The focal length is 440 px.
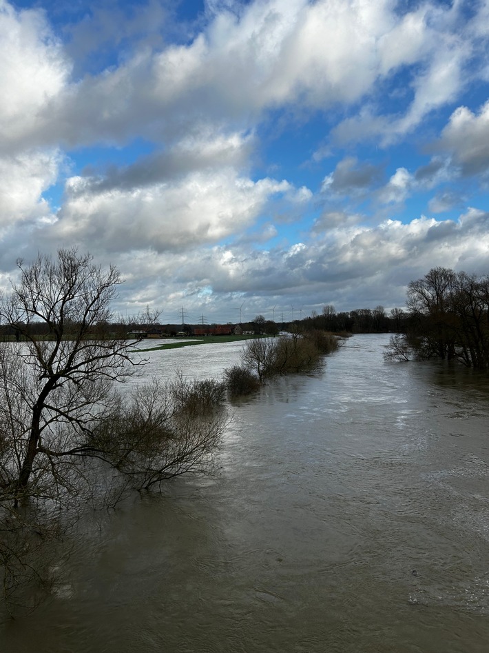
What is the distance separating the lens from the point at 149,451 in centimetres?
1299

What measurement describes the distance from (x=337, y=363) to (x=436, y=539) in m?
40.8

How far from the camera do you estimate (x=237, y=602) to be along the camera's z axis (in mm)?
7832

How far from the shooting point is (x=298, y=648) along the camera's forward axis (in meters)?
6.80

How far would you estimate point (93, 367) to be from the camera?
11820 millimetres

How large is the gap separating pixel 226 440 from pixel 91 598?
990 centimetres

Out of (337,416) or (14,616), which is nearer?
(14,616)

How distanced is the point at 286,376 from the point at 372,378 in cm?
728

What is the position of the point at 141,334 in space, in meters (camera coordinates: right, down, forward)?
(-2.99, 0.24, 12.74)

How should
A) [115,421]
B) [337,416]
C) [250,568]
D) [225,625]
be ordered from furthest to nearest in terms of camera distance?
[337,416] > [115,421] > [250,568] > [225,625]

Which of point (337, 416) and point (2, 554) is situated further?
point (337, 416)

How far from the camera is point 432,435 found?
18.1 meters

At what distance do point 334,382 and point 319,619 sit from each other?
1094 inches

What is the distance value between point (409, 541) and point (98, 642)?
6497mm

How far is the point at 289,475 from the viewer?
45.2 feet

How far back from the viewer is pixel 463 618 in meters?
7.27

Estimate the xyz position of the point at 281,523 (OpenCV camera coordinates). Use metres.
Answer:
(0.89, 4.78, 10.64)

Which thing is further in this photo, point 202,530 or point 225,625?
point 202,530

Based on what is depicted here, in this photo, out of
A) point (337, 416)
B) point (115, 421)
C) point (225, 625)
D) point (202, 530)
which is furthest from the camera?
point (337, 416)

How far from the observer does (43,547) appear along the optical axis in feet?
31.2

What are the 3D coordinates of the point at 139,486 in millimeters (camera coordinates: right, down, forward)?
(-3064, 4661, 12797)

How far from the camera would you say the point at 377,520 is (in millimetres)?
10633

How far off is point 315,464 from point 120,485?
20.7 feet
